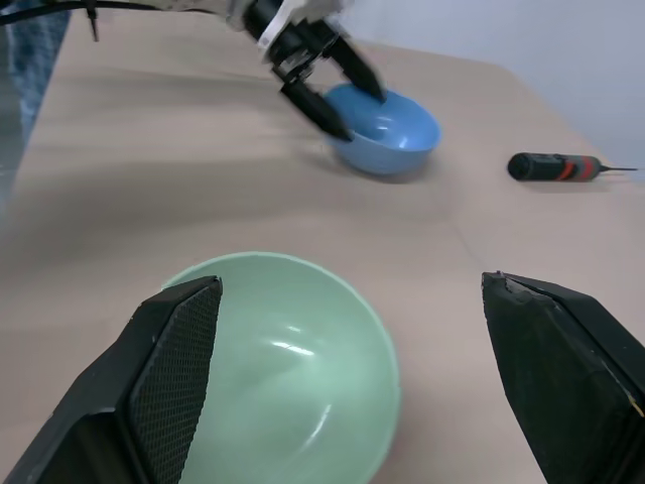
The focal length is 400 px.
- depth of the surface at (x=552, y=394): 7.0 centimetres
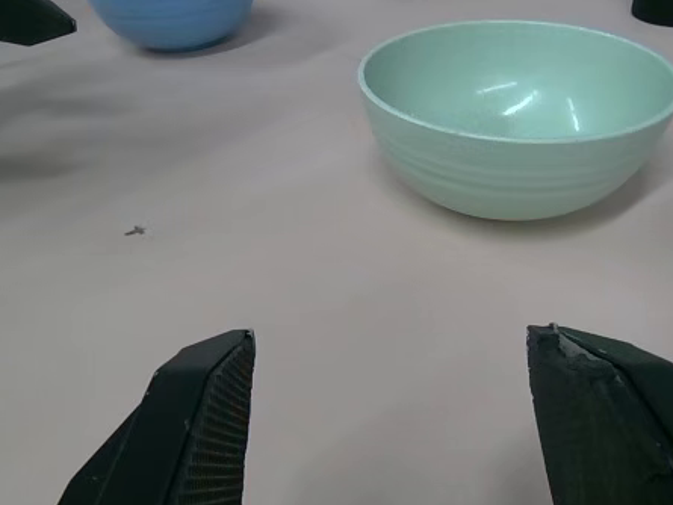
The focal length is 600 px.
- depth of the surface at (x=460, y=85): 31.5 centimetres
